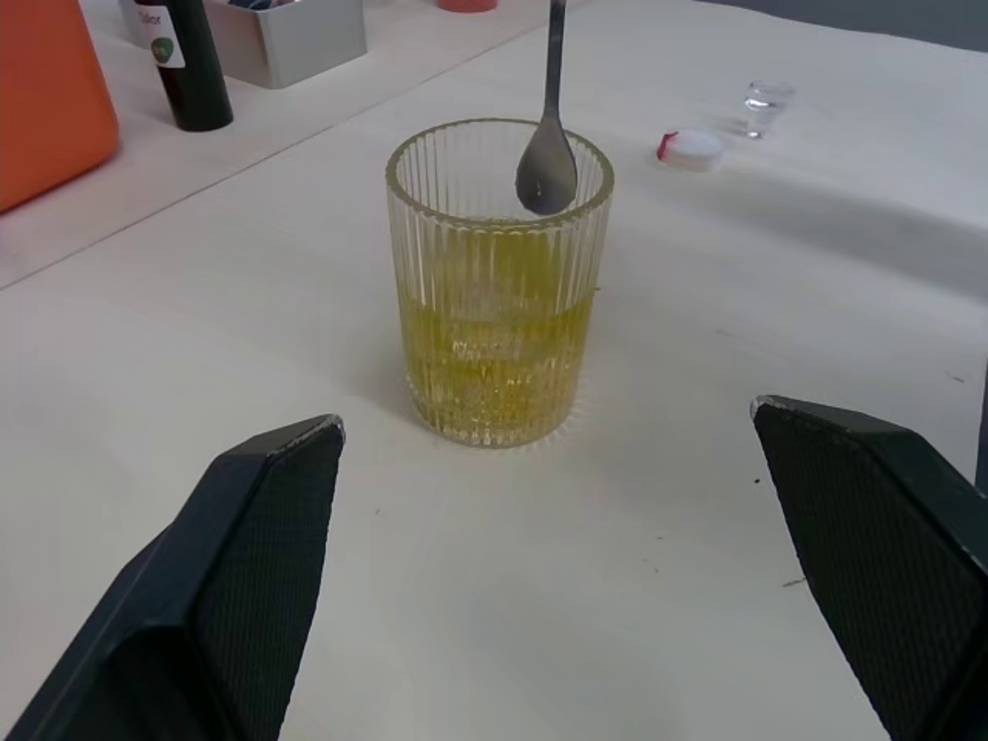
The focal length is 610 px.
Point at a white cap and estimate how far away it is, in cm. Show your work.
Location: (695, 150)
Opposite edges: (658, 150), (723, 150)
Apparent size = 723 − 658 = 65 px
True size ≈ 4.0 cm
Depth = focal length × true size / apparent size = 610 × 4.0 / 65 = 37.5 cm
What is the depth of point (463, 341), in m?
0.193
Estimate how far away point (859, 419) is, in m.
0.082
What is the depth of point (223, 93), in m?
0.391
